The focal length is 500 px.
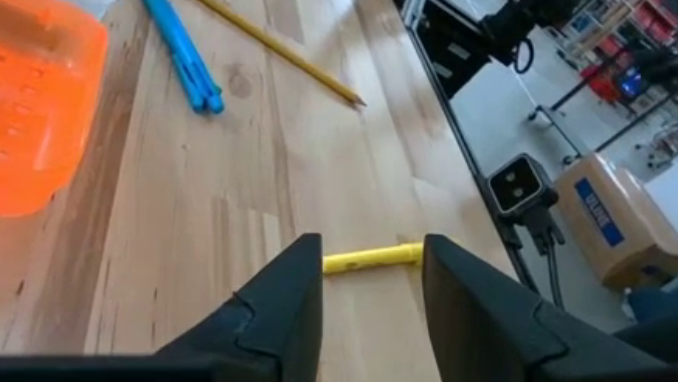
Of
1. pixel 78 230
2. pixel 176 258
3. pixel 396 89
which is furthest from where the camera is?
pixel 396 89

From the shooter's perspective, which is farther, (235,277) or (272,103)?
(272,103)

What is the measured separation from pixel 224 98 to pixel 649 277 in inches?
118.10

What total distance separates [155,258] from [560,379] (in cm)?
20.0

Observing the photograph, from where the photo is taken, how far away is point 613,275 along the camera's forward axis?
2.72 metres

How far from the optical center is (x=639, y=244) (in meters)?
2.64

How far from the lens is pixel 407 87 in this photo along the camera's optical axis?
54.5 centimetres

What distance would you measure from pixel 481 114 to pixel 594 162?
746 mm

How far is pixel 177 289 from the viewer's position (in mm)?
221

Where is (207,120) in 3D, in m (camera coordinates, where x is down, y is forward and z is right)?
(-0.043, 0.306, -0.081)

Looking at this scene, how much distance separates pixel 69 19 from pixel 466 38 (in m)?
0.71

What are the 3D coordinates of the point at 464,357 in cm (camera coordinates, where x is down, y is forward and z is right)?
(2.6, 8.0, 2.0)

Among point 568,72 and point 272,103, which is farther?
point 568,72

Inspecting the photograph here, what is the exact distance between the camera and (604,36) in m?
3.72

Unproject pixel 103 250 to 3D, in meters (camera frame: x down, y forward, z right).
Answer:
(0.025, 0.211, -0.099)

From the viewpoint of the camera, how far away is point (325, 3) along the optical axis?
557 mm

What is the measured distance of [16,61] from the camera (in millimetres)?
237

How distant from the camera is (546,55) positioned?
408.4cm

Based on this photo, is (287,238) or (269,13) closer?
(287,238)

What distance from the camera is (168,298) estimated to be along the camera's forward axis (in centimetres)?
21.5

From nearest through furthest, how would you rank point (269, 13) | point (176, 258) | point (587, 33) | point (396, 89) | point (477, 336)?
point (477, 336) → point (176, 258) → point (269, 13) → point (396, 89) → point (587, 33)

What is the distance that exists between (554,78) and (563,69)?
0.473ft

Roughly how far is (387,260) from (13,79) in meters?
0.23
